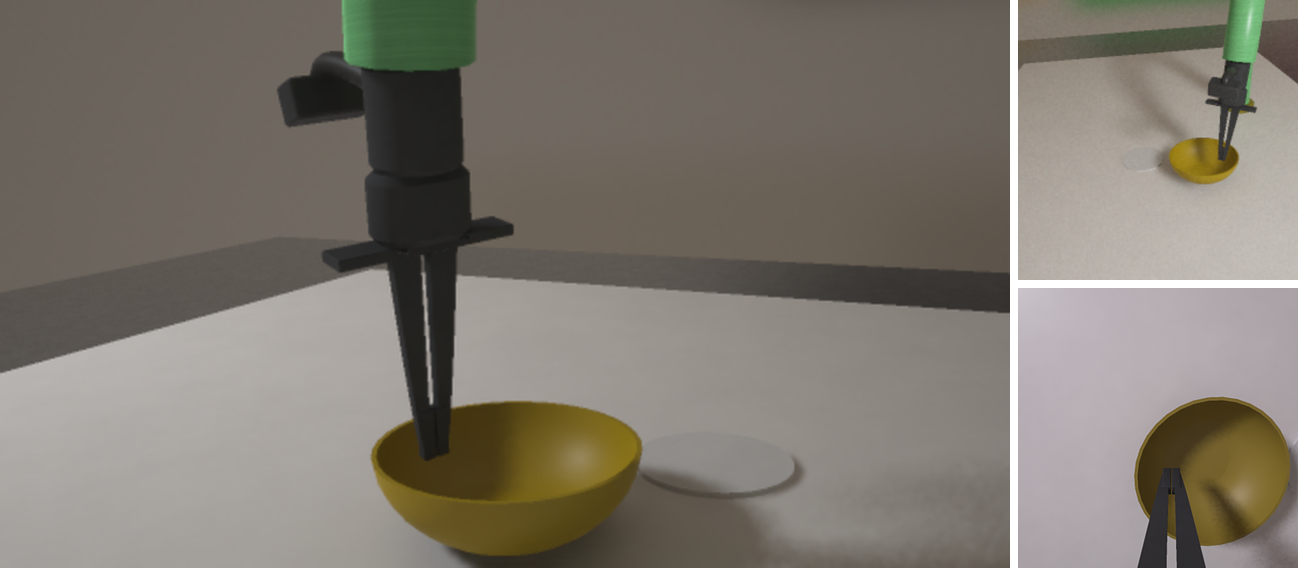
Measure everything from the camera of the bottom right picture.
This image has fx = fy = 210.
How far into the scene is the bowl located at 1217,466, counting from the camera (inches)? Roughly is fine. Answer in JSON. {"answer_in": 9}
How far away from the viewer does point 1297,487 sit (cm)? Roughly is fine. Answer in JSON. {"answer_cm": 25}
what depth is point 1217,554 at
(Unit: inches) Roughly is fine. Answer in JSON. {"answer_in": 11}
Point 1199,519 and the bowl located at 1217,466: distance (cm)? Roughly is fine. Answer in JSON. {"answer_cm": 6}
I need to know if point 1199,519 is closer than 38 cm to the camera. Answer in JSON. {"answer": true}
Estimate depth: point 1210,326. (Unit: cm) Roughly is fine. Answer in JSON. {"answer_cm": 21}
